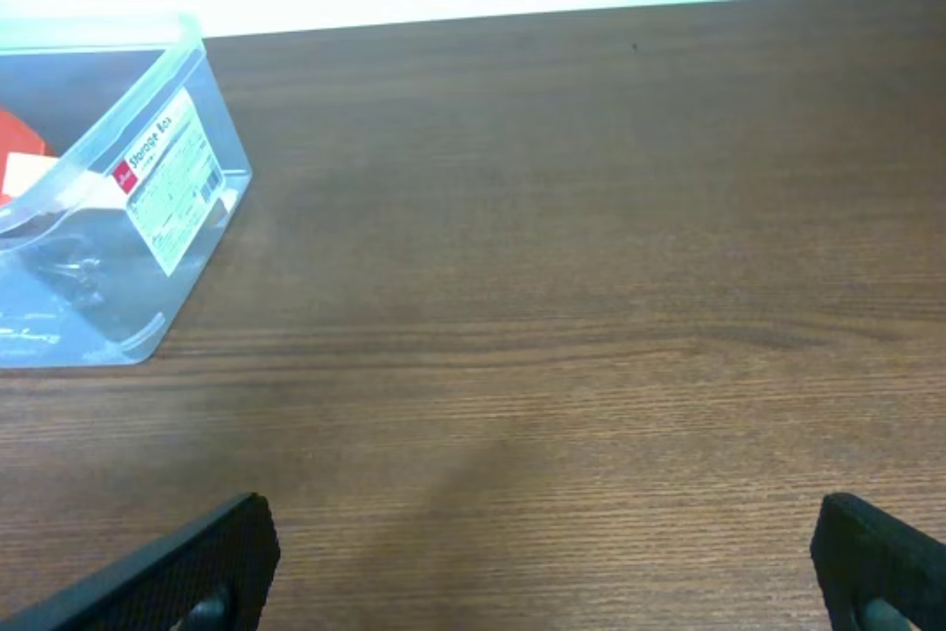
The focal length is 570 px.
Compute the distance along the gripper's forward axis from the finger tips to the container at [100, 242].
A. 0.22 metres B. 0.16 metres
B.
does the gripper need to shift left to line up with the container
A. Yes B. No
A.
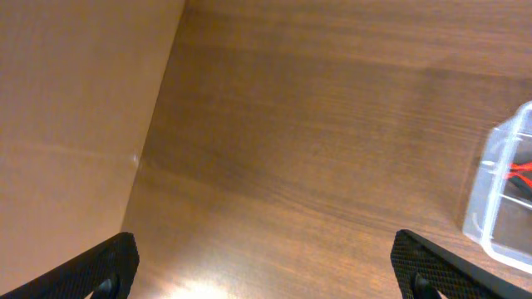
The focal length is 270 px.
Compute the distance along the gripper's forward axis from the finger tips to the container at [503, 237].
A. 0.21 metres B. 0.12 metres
A.
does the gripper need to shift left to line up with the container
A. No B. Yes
A.
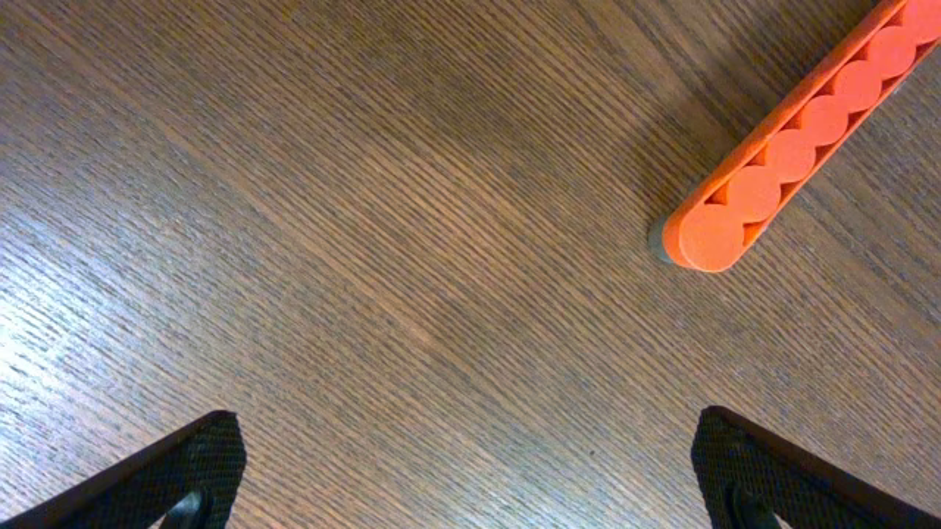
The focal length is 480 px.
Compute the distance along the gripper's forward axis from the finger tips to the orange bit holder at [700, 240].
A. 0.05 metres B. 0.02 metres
A.
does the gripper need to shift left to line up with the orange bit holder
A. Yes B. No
B.
